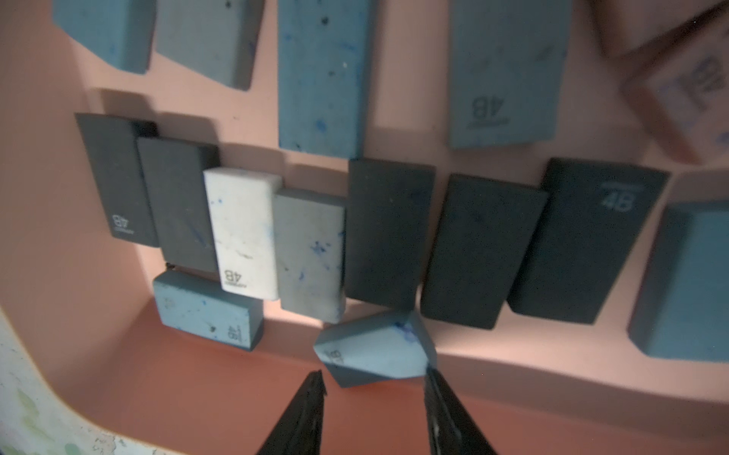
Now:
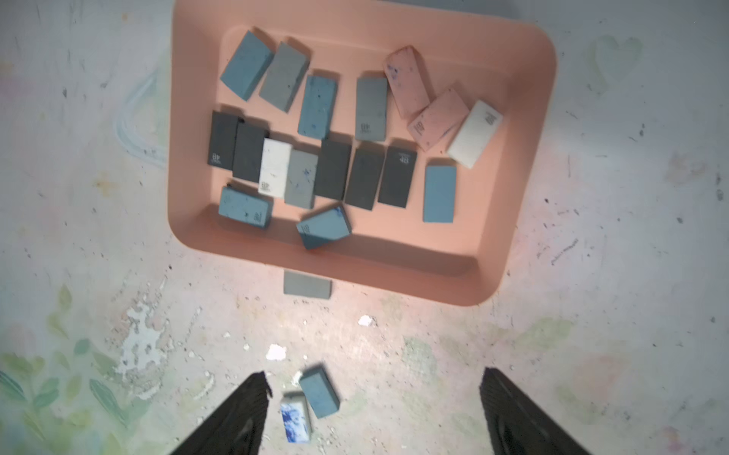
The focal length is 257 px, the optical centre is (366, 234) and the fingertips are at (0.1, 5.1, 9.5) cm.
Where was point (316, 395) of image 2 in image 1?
out of view
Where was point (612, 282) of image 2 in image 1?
out of view
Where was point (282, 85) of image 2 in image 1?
[213, 6]
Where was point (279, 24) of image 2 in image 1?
out of view
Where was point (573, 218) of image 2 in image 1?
out of view
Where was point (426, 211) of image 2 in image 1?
[660, 334]
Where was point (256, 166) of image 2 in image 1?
[203, 238]
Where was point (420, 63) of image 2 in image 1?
out of view
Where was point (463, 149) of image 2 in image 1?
out of view
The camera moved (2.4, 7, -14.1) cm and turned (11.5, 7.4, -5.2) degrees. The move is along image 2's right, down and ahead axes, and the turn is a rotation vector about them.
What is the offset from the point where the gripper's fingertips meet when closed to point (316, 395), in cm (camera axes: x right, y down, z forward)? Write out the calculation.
Match in image 1: out of view, so can't triangulate
Depth by eye ≈ 26.0 cm
Right of the camera ≈ -5.1 cm
Down from the camera ≈ 15.2 cm
Offset = (right, down, depth) - fingertips = (-5.1, 15.2, 26.0) - (0.1, 5.1, 9.5) = (-5.2, 10.1, 16.5) cm
Is that point where the fingertips would close? no
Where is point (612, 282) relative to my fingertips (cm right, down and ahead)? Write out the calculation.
Match in image 1: out of view, so can't triangulate
Depth by eye ≈ 22.7 cm
Right of the camera ≈ 21.8 cm
Down from the camera ≈ 4.0 cm
Offset = (right, down, depth) - fingertips = (21.8, 4.0, 22.7) - (0.1, 5.1, 9.5) = (21.7, -1.1, 13.2) cm
Is that point where the fingertips would close? no
